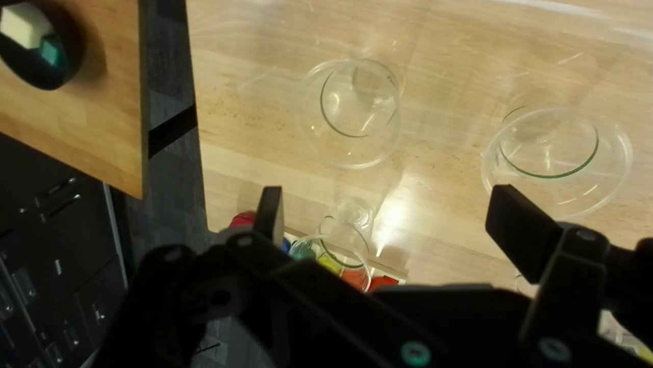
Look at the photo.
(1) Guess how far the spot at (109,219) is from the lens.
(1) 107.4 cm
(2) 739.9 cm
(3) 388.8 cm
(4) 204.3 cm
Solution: (4) 204.3 cm
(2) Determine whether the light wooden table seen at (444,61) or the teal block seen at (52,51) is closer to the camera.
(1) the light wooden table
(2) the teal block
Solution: (1) the light wooden table
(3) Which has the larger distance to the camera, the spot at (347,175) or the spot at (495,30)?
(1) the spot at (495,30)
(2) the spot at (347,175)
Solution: (2) the spot at (347,175)
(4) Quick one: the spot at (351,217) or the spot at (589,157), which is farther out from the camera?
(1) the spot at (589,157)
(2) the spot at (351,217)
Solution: (2) the spot at (351,217)
